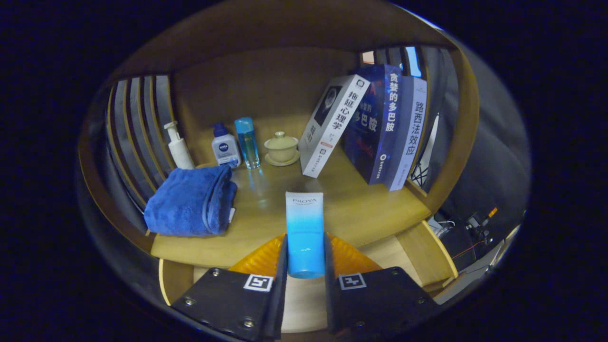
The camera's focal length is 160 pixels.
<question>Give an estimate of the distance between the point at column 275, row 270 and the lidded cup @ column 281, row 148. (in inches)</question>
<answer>Approximately 11.3in.</answer>
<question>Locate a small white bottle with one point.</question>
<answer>column 224, row 146</answer>
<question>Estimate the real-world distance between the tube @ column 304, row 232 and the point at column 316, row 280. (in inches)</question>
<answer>Approximately 7.9in.</answer>
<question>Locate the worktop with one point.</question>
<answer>column 361, row 209</answer>
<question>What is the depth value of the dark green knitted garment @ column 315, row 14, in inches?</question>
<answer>Not in view.</answer>
